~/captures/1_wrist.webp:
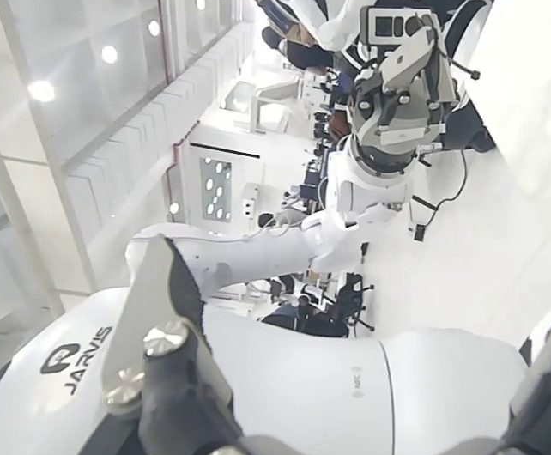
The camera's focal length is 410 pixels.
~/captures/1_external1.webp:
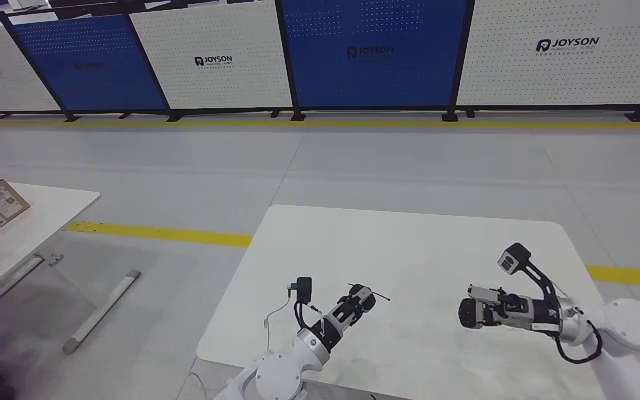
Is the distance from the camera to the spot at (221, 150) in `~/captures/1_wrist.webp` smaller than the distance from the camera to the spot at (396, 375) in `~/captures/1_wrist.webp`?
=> no
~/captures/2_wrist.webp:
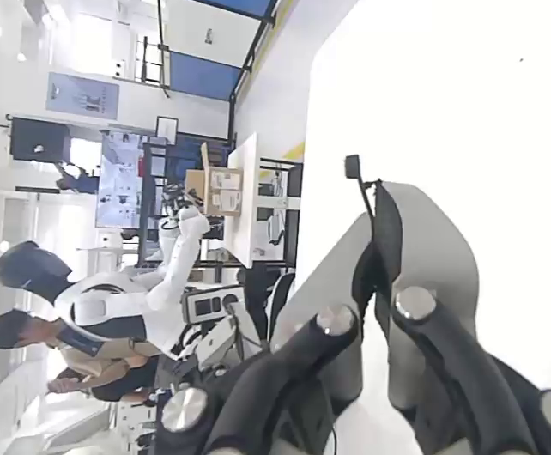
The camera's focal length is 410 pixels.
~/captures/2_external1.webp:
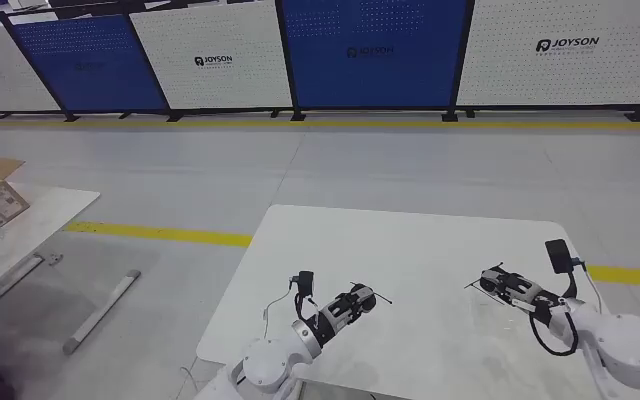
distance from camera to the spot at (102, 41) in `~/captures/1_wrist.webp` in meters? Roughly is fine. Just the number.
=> 4.8
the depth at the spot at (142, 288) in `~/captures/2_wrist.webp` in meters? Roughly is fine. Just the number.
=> 1.9
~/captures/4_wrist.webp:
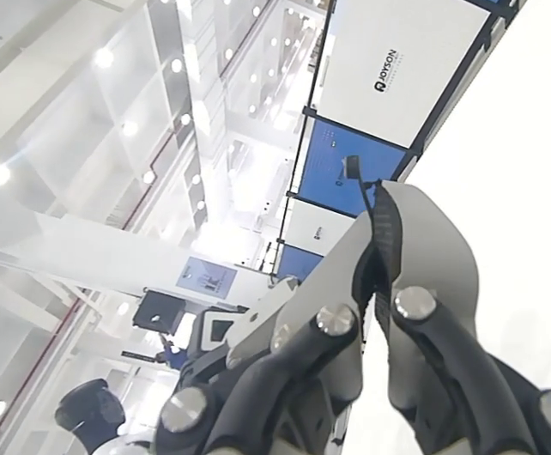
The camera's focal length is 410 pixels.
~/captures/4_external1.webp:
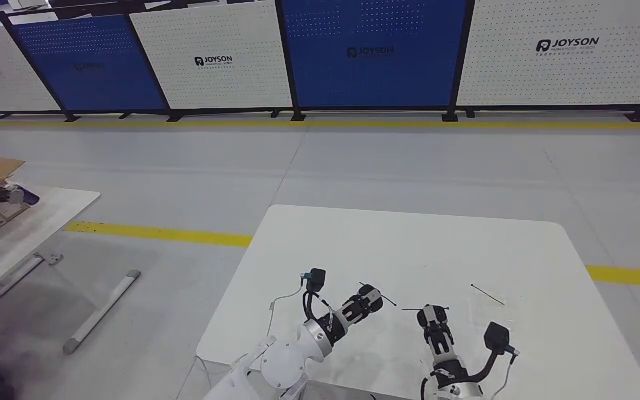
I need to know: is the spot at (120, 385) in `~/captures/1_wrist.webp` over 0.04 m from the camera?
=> yes
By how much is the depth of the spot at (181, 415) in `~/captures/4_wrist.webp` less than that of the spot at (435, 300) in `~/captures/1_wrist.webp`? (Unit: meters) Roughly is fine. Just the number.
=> 2.4
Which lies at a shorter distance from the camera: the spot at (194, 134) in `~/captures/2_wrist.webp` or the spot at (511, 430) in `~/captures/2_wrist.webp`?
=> spot at (511, 430) in `~/captures/2_wrist.webp`
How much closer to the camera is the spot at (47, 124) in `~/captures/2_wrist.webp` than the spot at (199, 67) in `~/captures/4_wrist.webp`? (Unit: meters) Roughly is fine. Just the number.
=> 0.8
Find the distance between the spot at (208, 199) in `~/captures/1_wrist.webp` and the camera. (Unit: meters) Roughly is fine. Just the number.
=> 5.9
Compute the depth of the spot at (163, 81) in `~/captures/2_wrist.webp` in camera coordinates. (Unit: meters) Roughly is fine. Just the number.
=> 5.1
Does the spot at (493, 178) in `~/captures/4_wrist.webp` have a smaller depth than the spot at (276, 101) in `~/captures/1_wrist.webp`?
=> yes
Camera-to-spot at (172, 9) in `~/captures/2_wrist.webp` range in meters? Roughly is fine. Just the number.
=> 3.9
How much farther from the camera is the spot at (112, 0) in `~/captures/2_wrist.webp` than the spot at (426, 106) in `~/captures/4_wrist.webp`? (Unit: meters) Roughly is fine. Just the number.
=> 2.5
